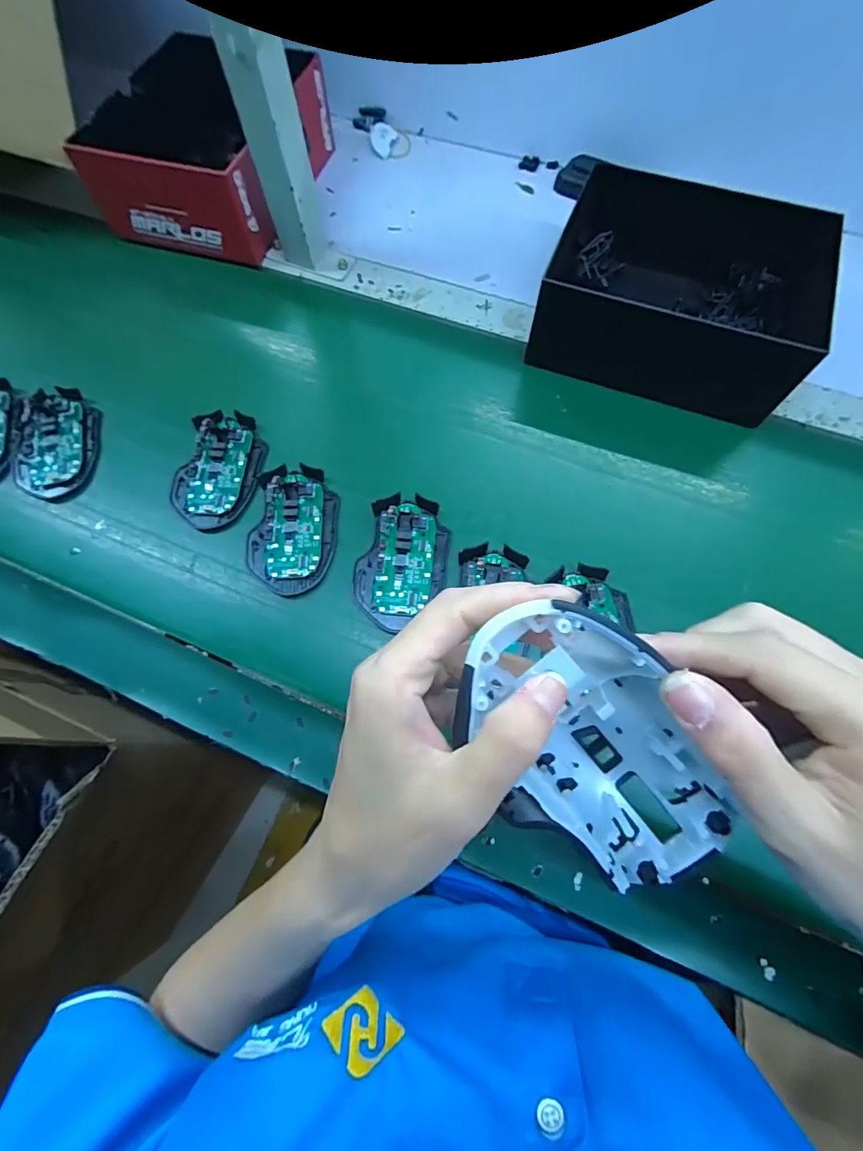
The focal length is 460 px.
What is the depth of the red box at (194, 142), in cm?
51.9
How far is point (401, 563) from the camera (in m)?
0.370
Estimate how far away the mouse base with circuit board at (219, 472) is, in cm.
41.1
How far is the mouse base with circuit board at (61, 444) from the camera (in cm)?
42.3
